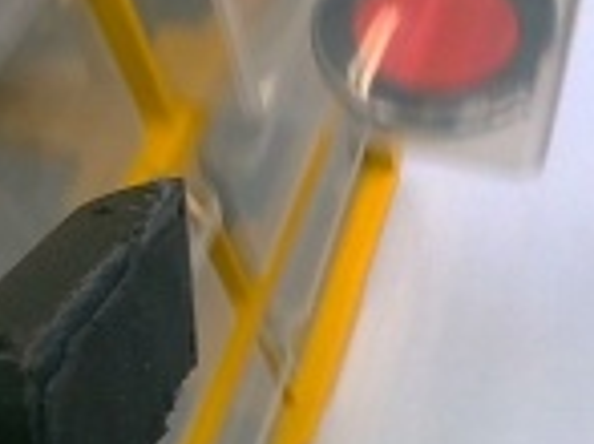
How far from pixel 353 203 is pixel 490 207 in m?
0.073

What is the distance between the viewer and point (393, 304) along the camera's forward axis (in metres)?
0.423

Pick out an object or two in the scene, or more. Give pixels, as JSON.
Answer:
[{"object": "red disc", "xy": [442, 30]}]

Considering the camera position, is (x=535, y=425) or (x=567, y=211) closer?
(x=535, y=425)

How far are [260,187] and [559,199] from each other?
0.696 ft

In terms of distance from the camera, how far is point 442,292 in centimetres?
42.2

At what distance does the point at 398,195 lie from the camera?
451 millimetres

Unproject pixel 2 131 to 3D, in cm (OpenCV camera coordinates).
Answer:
(-5.3, -1.7, 17.1)

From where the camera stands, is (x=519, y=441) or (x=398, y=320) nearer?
(x=519, y=441)

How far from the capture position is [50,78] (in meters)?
0.180

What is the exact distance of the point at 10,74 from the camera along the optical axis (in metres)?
0.167

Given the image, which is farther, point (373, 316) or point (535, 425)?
point (373, 316)

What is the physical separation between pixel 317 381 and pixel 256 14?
230 millimetres

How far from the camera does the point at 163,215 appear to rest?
0.091 metres

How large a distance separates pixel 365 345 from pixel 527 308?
0.079 metres

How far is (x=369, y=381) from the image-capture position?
0.406 metres

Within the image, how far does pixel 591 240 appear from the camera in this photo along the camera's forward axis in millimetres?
421

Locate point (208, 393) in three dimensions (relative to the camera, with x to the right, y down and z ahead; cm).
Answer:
(-2.6, 5.3, 28.2)
